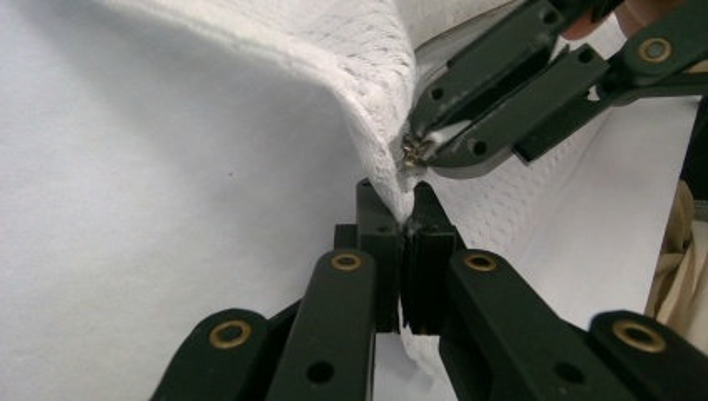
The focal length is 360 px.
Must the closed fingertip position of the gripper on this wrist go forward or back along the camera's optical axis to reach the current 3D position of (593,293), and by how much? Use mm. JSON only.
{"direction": "forward", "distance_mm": 56}

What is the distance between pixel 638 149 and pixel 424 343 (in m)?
0.190

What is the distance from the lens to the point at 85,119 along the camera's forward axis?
0.101 metres

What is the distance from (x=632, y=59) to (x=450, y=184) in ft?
0.253

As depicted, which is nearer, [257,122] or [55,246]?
[55,246]

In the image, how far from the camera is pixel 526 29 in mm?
79

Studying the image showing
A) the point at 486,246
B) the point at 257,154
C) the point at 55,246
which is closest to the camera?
the point at 55,246

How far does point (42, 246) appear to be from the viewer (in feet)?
0.295

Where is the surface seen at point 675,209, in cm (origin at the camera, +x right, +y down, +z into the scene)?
(21.8, 0.6, 24.4)

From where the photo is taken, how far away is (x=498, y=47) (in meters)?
0.078

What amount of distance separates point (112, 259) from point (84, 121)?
40 mm

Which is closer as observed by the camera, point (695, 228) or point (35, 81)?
point (35, 81)

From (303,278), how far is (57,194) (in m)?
0.070

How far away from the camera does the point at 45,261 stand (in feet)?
0.294

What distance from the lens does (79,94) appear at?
10.2 centimetres

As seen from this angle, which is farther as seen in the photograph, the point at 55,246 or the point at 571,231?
the point at 571,231

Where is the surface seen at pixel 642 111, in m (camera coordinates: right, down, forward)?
(0.180, -0.056, 0.225)

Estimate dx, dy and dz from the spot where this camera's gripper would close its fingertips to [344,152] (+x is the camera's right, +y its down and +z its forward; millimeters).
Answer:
(-13, -19, 18)

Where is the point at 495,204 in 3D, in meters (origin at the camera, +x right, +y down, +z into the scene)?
(0.060, 0.002, 0.155)

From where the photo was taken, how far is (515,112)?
77 mm

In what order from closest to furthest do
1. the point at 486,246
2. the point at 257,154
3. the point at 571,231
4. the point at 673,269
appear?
1. the point at 257,154
2. the point at 486,246
3. the point at 571,231
4. the point at 673,269

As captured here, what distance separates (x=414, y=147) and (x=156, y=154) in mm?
76

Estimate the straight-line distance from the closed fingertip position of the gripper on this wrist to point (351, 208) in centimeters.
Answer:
1.8

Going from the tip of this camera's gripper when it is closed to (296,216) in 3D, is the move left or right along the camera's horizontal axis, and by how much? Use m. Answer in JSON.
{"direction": "left", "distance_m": 0.029}

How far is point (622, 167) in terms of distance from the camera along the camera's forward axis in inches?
7.92

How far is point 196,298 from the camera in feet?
0.330

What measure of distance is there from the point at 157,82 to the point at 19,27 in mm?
36
